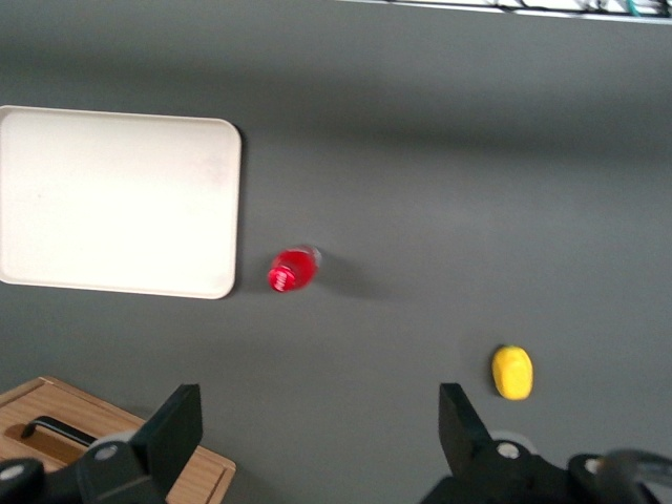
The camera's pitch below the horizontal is 85 deg.
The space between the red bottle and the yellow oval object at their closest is 29.1 cm.
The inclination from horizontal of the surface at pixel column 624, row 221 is 0 deg.
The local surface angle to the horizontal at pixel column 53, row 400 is 90 deg.
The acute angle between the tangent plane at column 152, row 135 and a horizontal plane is 1 deg.
